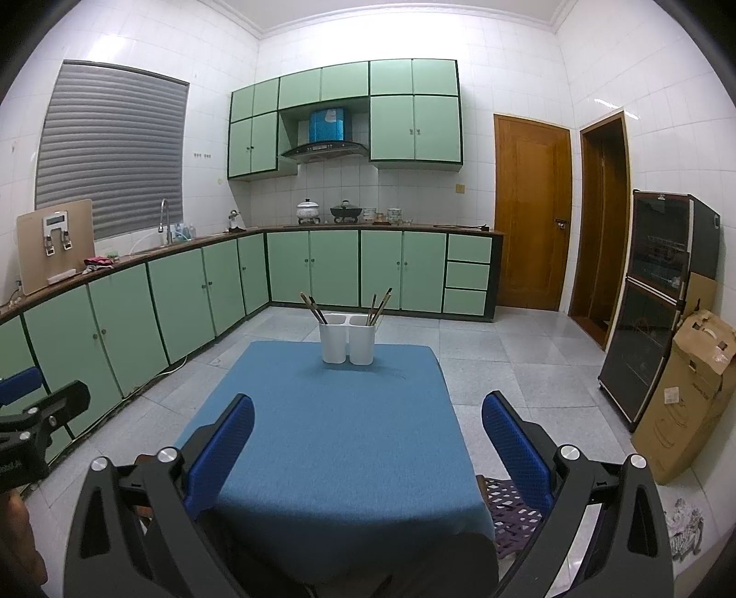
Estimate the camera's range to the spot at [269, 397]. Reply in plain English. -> That's 0.62 meters.
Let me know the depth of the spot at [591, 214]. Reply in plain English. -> 2.09 meters or so.
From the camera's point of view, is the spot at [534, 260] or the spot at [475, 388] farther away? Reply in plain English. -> The spot at [534, 260] is the farther one.
